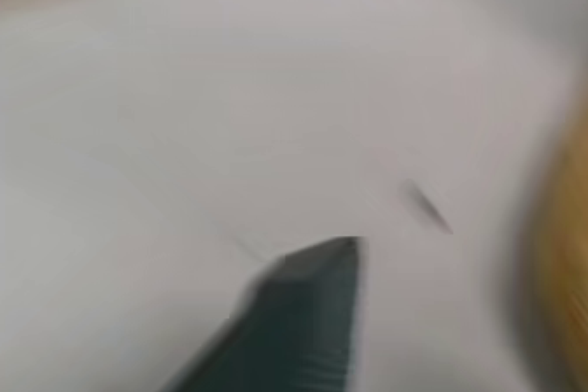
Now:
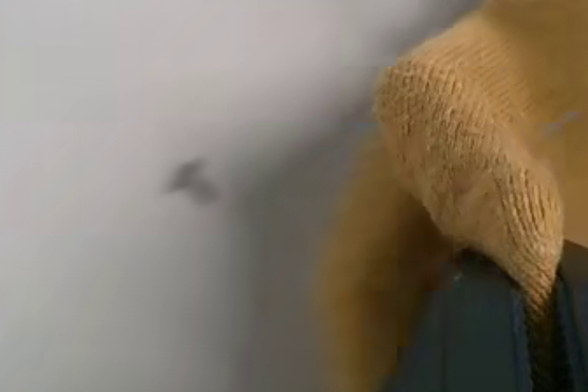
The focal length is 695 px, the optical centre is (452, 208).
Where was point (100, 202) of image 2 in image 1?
[372, 225]
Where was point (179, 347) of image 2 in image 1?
[449, 326]
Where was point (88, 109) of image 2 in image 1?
[348, 161]
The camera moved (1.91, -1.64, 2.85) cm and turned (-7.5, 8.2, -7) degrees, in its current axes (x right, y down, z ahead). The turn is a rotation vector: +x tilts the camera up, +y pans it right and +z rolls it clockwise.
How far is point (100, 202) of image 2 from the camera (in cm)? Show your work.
In image 1: (372, 225)
Lens distortion: small
Without the rotation = (372, 225) rotated by (7.5, -8.2, 7) degrees = (272, 117)
Parallax in x = 272 − 100 = 172 px
Pixels from centre = 272 − 452 = -180 px
Depth = (focal length × move right − pixels from centre × move ahead) ÷ parallax = (695 × 1.91 − (-180) × 2.85) ÷ 172 = (1327.45 − (-513)) ÷ 172 = 1840.45 ÷ 172 = 10.7 cm
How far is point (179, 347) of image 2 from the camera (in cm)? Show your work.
In image 1: (449, 326)
Lens distortion: small
Without the rotation = (449, 326) rotated by (7.5, -8.2, 7) degrees = (341, 228)
Parallax in x = 341 − 179 = 162 px
Pixels from centre = 341 − 452 = -111 px
Depth = (focal length × move right − pixels from centre × move ahead) ÷ parallax = (695 × 1.91 − (-111) × 2.85) ÷ 162 = (1327.45 − (-316.35)) ÷ 162 = 1643.8 ÷ 162 = 10.1 cm
